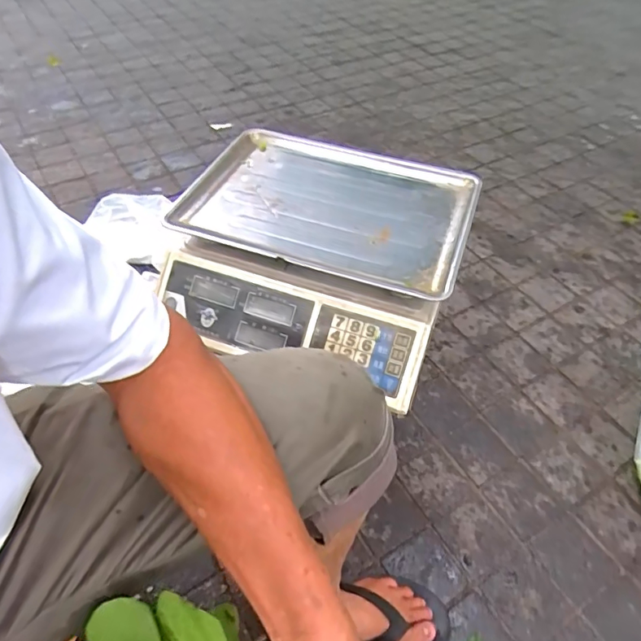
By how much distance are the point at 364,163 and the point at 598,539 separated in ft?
2.287

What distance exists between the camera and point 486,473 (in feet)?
2.830

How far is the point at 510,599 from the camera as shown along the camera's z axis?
0.731 metres

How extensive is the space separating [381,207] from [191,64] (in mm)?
1871

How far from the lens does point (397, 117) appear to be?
5.533ft

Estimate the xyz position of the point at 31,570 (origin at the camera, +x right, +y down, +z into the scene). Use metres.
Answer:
(-0.203, 0.176, 0.346)

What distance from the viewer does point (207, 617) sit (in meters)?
0.317

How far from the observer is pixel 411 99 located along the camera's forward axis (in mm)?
1719

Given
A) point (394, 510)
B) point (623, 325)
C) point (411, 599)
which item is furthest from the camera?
point (623, 325)

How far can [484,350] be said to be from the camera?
103.9 centimetres

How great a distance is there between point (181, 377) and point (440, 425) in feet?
2.287

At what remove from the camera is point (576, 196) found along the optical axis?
4.663 ft

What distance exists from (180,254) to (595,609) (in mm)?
782

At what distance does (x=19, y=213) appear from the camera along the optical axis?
23.7 centimetres

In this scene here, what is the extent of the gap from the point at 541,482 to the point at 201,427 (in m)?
0.745

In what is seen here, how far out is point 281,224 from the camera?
0.597 meters

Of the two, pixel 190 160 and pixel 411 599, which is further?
pixel 190 160

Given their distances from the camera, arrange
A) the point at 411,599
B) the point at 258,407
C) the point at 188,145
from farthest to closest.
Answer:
1. the point at 188,145
2. the point at 411,599
3. the point at 258,407

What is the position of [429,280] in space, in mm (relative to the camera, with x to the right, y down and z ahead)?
(116, -43, 528)

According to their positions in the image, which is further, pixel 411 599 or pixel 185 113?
pixel 185 113

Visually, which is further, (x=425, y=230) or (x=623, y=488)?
(x=623, y=488)

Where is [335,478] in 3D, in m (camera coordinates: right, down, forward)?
(0.012, 0.125, 0.391)

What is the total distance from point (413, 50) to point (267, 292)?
1772 mm
